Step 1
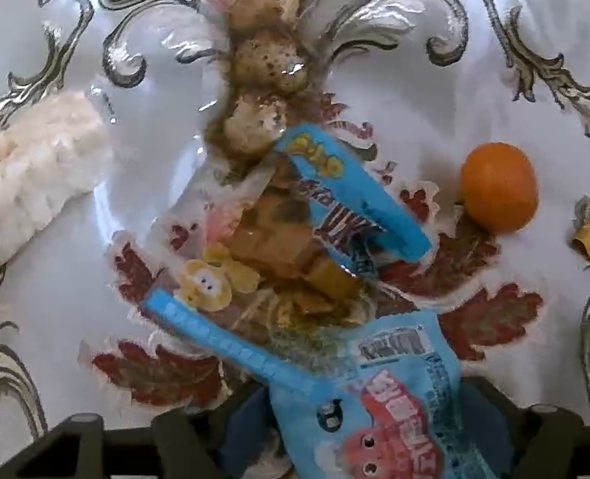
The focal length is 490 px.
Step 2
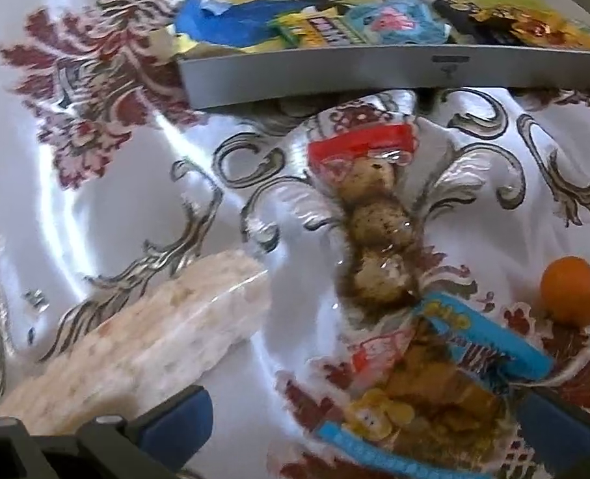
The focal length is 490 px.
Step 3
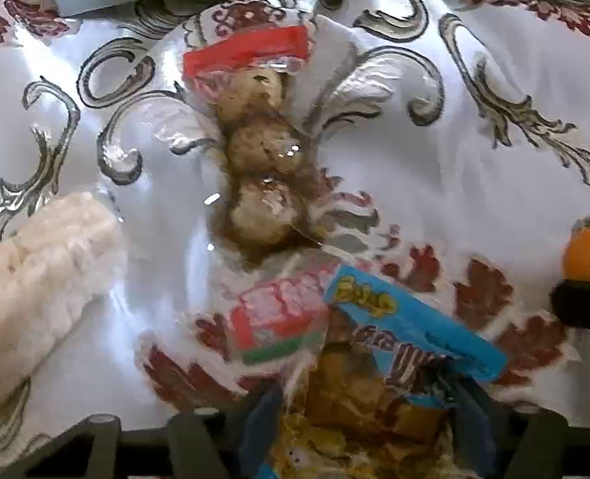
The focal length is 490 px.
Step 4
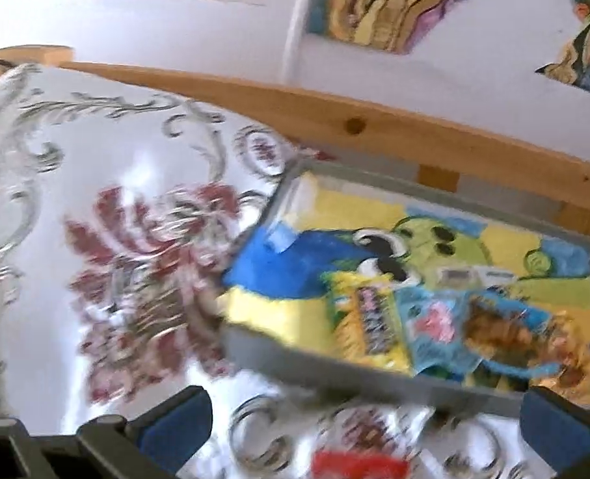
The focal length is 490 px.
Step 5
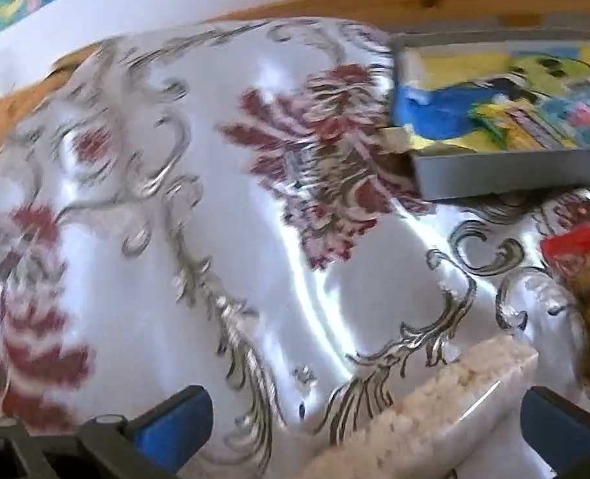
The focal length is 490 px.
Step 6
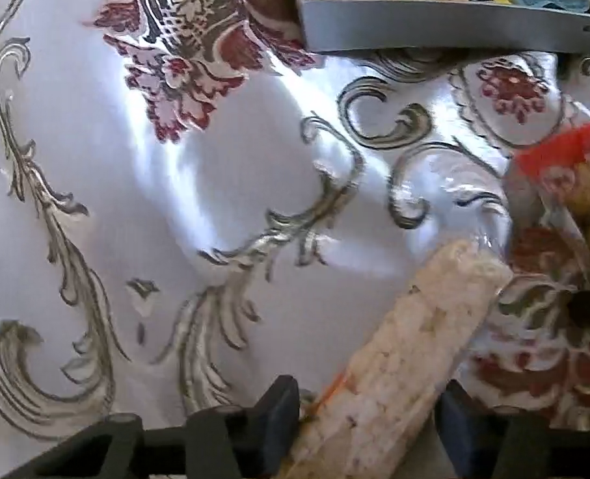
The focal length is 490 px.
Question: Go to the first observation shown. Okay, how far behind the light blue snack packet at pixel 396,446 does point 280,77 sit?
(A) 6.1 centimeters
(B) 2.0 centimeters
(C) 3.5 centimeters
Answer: (A) 6.1 centimeters

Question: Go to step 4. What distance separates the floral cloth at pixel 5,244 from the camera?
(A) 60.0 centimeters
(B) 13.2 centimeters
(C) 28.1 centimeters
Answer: (C) 28.1 centimeters

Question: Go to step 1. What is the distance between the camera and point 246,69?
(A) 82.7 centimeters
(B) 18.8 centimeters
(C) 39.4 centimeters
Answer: (B) 18.8 centimeters

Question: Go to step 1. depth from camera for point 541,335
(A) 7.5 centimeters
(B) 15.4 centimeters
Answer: (B) 15.4 centimeters

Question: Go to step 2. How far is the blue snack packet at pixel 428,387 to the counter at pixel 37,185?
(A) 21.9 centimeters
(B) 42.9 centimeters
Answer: (A) 21.9 centimeters

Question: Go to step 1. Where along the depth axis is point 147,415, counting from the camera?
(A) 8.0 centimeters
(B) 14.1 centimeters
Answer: (B) 14.1 centimeters

